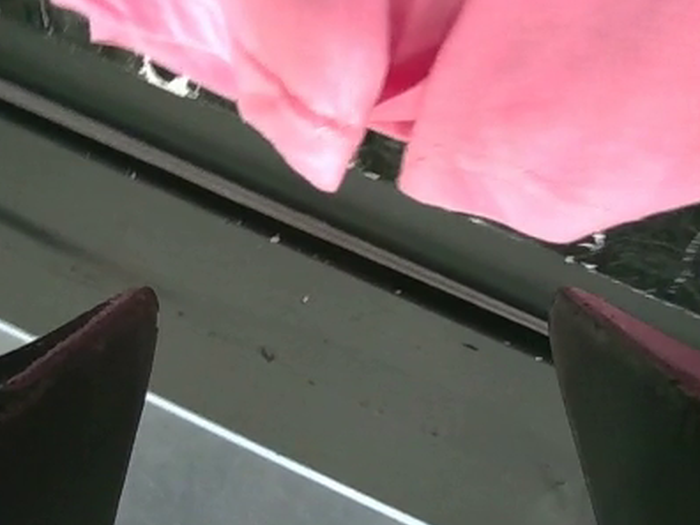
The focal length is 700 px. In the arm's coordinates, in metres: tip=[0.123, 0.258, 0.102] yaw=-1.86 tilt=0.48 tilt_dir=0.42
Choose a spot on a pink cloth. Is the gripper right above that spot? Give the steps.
Pink cloth: at (612, 0)
Going straight down, the gripper lands at: (429, 172)
Gap right in the image ≈ 0.044 m
Gap up in the image ≈ 0.051 m
Image right, in the arm's axes = (cos(yaw), sin(yaw)) = (cos(-1.86), sin(-1.86)) = (-0.285, -0.958)
Image up, in the arm's axes = (-sin(yaw), cos(yaw)) = (0.958, -0.285)
Move = gap right × image right + gap up × image up = 0.044 × (-0.285, -0.958) + 0.051 × (0.958, -0.285) = (0.036, -0.057) m
Goal = tip + move = (0.123, 0.258) + (0.036, -0.057) = (0.159, 0.201) m
Distance to move = √(0.036² + (-0.057)²) = 0.067 m
Lined up (within 0.02 m)? 0.067 ≥ 0.02, so no
